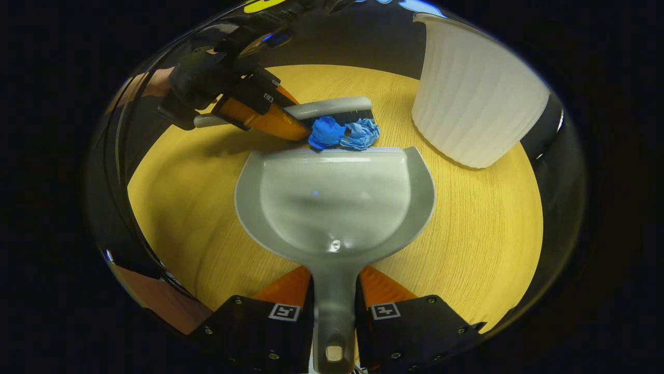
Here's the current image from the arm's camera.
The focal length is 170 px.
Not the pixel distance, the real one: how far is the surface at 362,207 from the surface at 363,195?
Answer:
0.6 inches
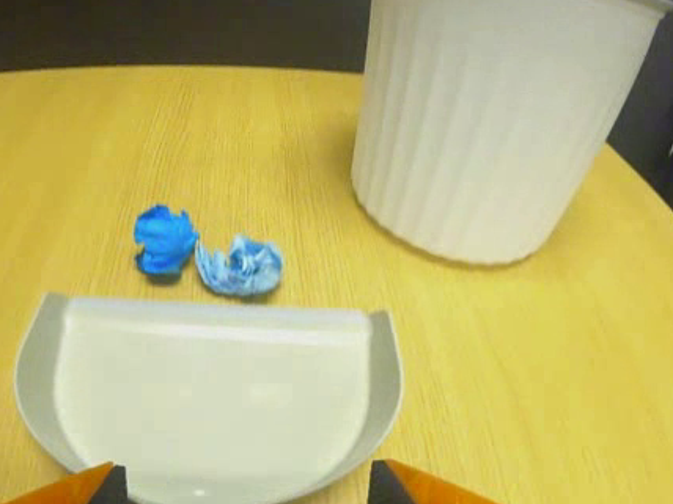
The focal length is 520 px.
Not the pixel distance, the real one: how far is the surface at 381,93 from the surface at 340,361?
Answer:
7.7 inches
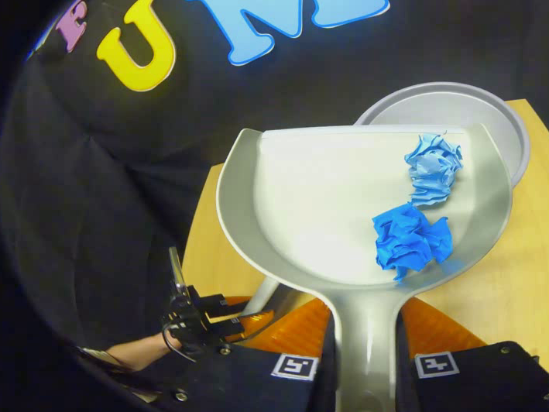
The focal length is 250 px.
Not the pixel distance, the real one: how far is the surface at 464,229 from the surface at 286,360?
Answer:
5.6 inches
